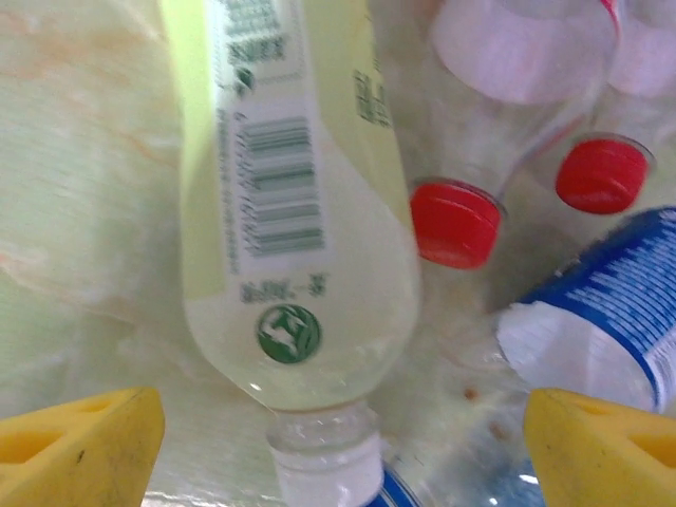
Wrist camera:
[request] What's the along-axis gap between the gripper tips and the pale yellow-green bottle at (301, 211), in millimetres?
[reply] Estimated 11 millimetres.
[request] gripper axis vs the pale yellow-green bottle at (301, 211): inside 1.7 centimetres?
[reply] no
